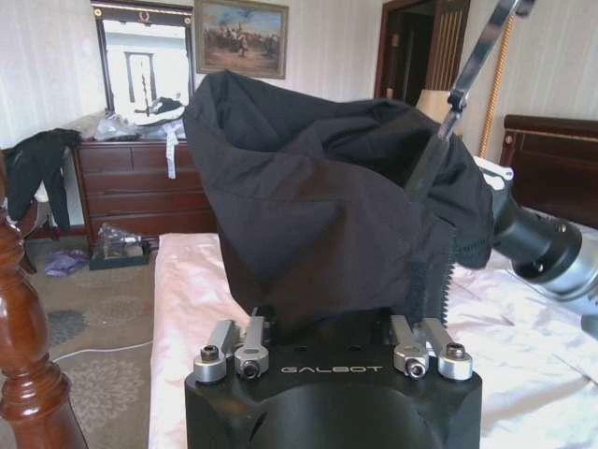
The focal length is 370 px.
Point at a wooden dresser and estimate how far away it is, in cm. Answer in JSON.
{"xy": [127, 191], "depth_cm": 290.6}
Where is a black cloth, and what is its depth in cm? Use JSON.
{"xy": [34, 161], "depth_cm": 234.2}
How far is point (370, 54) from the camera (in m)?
3.70
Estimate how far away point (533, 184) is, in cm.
217.8
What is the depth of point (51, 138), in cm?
241.7
